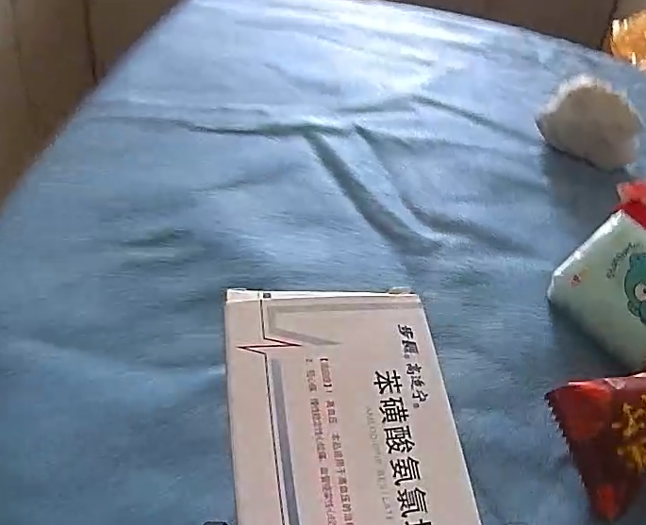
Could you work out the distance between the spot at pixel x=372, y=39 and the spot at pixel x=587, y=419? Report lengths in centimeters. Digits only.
36.9
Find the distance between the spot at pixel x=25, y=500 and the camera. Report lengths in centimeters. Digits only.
16.0
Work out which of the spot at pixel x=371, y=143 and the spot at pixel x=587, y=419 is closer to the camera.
spot at pixel x=587, y=419
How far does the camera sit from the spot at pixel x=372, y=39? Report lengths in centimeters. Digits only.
45.4
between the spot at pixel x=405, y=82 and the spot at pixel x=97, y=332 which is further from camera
spot at pixel x=405, y=82
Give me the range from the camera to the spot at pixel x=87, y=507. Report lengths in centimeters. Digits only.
16.2
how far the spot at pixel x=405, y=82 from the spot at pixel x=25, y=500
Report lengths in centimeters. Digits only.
34.8
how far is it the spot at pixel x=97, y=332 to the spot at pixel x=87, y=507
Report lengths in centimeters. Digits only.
7.3
